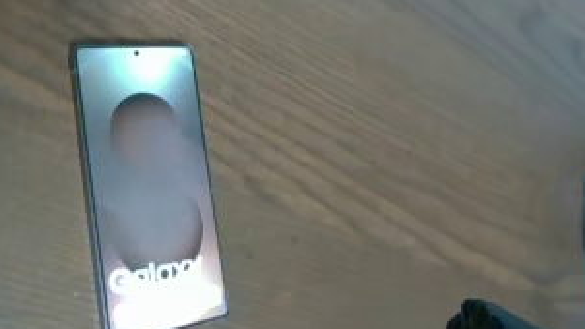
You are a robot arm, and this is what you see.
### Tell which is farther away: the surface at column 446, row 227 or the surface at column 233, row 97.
The surface at column 446, row 227, by depth.

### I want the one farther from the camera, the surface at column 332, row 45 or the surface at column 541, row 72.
The surface at column 541, row 72, I'd say.

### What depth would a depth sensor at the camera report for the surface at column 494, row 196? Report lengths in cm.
It's 58.1cm away.

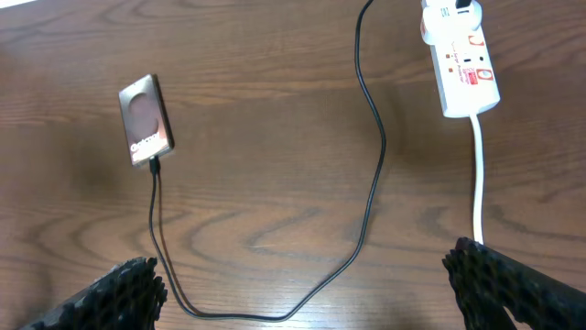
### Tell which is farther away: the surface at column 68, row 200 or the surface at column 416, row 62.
The surface at column 68, row 200, by depth.

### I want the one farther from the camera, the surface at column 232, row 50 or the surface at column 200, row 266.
The surface at column 232, row 50, I'd say.

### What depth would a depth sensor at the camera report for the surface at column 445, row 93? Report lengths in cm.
It's 38.6cm away.

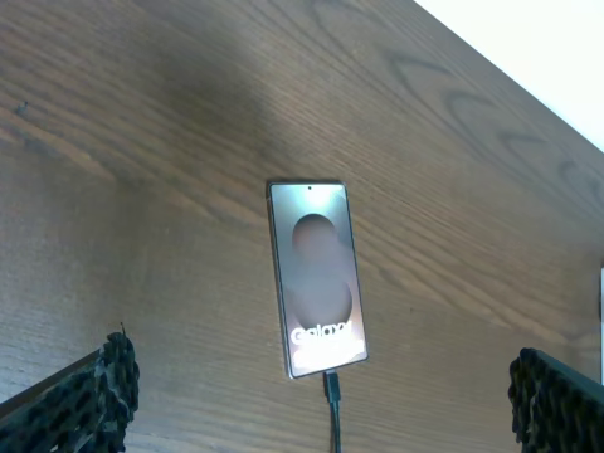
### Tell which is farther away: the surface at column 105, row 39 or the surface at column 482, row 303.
The surface at column 482, row 303, by depth.

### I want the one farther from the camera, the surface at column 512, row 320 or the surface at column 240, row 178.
The surface at column 512, row 320, I'd say.

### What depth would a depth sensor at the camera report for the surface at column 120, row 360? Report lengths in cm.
It's 9.0cm away.

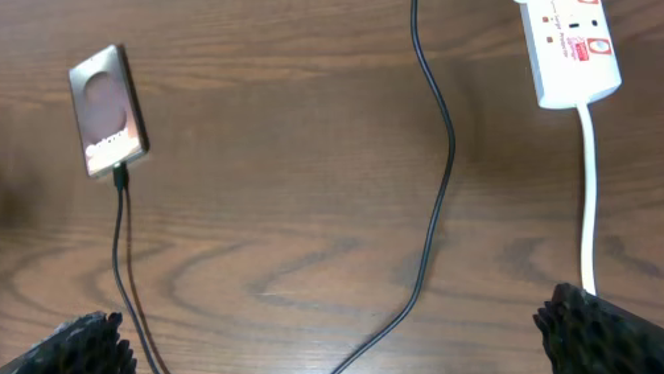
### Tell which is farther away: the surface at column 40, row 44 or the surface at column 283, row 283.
The surface at column 40, row 44, by depth.

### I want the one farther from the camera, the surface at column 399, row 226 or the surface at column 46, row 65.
The surface at column 46, row 65, I'd say.

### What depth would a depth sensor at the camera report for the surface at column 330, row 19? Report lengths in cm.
It's 48.0cm away.

